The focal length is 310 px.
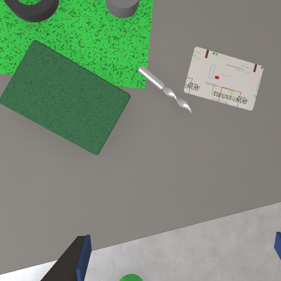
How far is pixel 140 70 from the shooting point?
0.343 meters

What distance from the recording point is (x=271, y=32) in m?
0.362

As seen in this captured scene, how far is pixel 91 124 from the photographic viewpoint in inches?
12.51

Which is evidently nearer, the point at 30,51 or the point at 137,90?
the point at 30,51

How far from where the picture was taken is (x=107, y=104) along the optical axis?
318 millimetres

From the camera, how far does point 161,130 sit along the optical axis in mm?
356

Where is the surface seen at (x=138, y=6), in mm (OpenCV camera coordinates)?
(-2, -148, 346)

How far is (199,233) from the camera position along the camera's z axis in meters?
1.062

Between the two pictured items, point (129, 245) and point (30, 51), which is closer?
point (30, 51)

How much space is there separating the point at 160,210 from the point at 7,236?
17.2cm

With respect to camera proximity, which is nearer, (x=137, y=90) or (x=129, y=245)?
(x=137, y=90)

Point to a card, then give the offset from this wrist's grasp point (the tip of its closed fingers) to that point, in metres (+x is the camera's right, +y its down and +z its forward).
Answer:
[223, 78], offset (0.074, -0.124, 0.196)

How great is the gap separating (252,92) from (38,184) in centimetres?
26.6

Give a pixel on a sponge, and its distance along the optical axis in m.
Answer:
(64, 98), 0.314 m

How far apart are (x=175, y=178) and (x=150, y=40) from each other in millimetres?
160

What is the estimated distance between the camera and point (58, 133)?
315 mm

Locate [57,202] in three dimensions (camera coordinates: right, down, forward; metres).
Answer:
(-0.092, 0.069, 0.350)

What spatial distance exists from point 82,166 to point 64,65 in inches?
4.38

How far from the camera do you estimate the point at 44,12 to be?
1.049 ft
